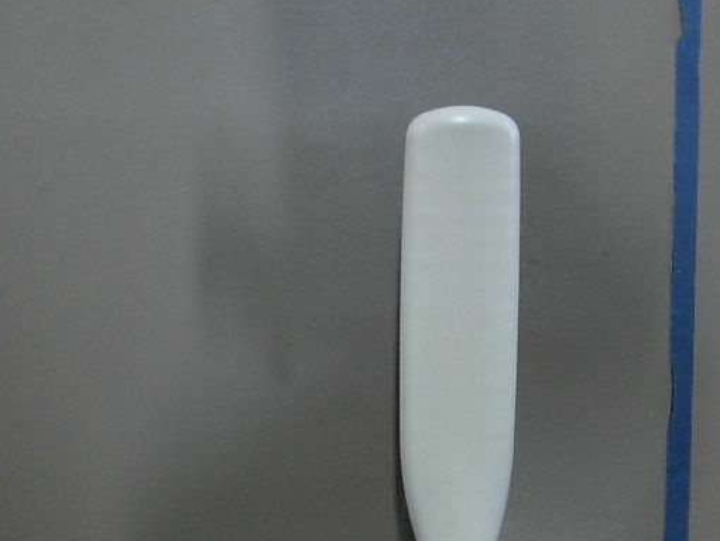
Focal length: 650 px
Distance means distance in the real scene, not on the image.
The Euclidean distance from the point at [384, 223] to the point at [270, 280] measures 0.053m.
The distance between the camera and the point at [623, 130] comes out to 0.264m.
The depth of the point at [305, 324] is 0.273m.
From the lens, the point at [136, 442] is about 0.277m away.
